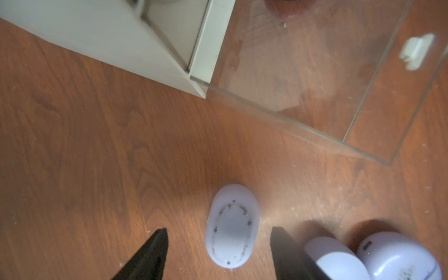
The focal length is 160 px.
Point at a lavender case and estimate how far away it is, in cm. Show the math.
Pixel: (231, 228)
Edge pixels: (207, 220), (257, 231)
Size in pixels = √((257 - 207)² + (231 - 220)²) = 51 px
Physical size ≈ 3.9 cm
Distance = focal length × physical size / size in pixels = 160 × 3.9 / 51 = 12.2 cm
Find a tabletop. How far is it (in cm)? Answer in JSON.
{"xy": [97, 145], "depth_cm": 15.7}
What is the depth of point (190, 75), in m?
0.094
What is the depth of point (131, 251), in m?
0.159
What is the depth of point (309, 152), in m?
0.136
